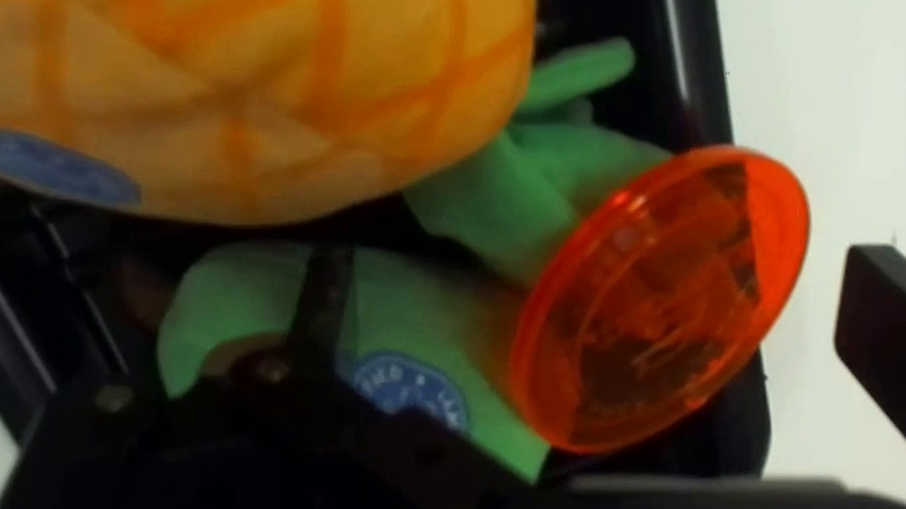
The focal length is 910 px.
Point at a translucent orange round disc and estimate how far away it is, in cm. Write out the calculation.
Location: (665, 286)
Endpoints: (531, 426), (788, 170)
Size in pixels = √((788 − 531)² + (426 − 170)²) = 363 px
Actual size ≈ 6.6 cm
Depth = focal length × actual size / size in pixels = 910 × 6.6 / 363 = 16.5 cm
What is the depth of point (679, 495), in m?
0.095
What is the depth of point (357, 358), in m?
0.158
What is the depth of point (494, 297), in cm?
17.5
